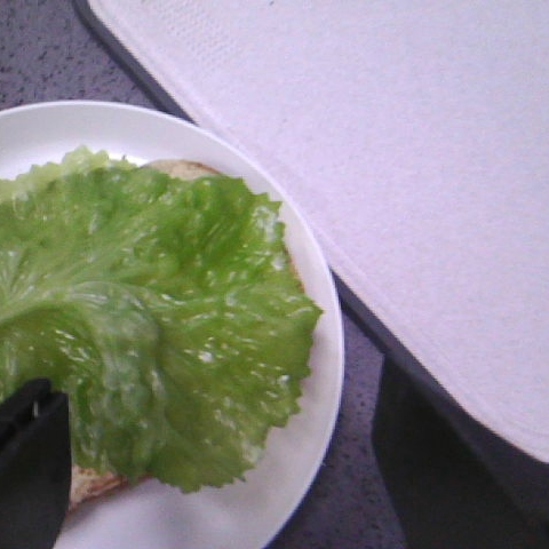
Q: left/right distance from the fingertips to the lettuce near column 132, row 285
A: It comes to 1.1 in to the left.
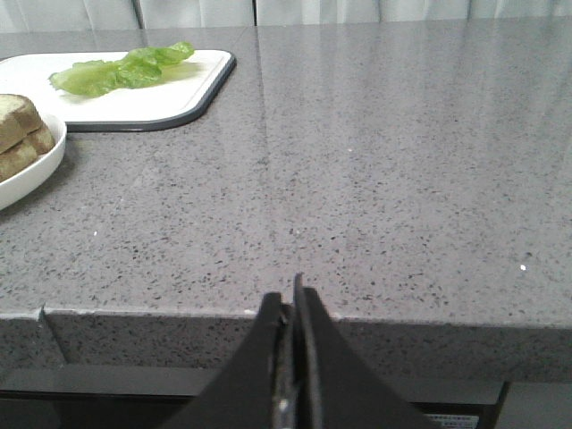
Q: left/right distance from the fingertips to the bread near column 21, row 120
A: It comes to 7.5 in to the left.
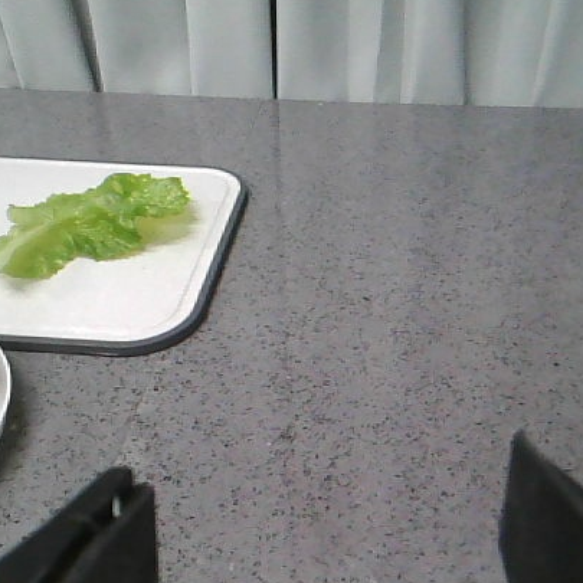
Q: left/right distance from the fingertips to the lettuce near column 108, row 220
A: It comes to 5.9 in to the left.
